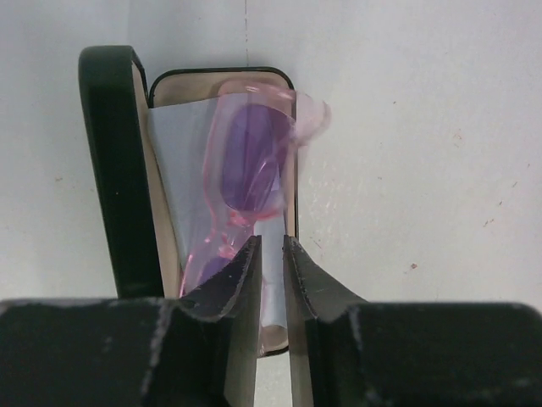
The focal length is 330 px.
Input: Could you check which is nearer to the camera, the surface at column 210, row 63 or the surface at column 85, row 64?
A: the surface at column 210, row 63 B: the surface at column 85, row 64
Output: B: the surface at column 85, row 64
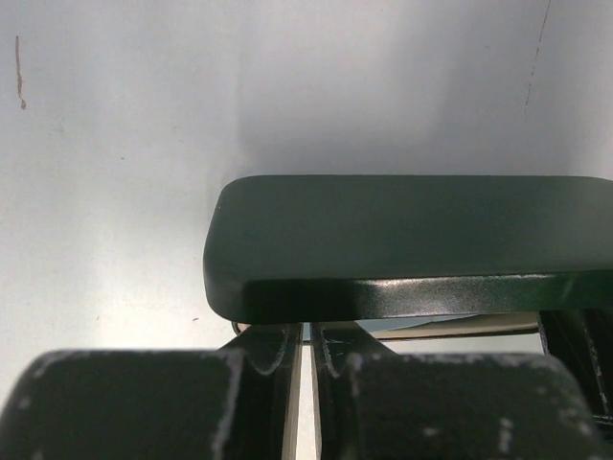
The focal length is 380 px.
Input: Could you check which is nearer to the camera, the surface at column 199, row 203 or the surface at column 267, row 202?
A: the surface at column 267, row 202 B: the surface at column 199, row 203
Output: A: the surface at column 267, row 202
